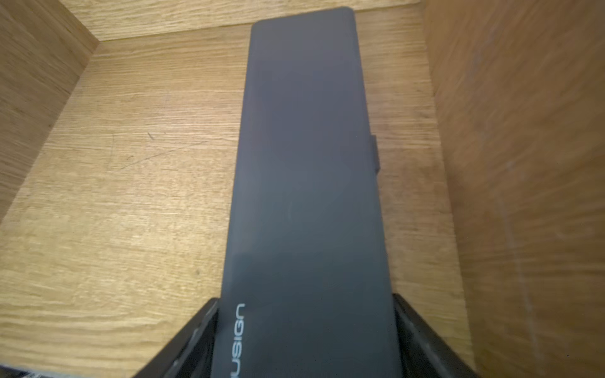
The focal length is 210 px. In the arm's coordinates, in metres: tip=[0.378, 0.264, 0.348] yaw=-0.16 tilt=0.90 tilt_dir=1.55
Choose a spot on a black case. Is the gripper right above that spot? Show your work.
Black case: at (308, 183)
Going straight down, the gripper lands at: (301, 310)
Error right in the image ≈ 0.006 m
Error up in the image ≈ 0.051 m
Image right, in the arm's axes = (cos(yaw), sin(yaw)) = (cos(-0.16), sin(-0.16)) = (0.987, -0.159)
Image up, in the arm's axes = (-sin(yaw), cos(yaw)) = (0.159, 0.987)
Move = error right * image right + error up * image up = 0.006 * (0.987, -0.159) + 0.051 * (0.159, 0.987) = (0.014, 0.049) m
Goal = tip + move = (0.378, 0.264) + (0.014, 0.049) = (0.392, 0.313) m
Distance to move = sqrt(0.014^2 + 0.049^2) = 0.051 m
Lined up (within 0.02 m)? 0.051 >= 0.02, so no
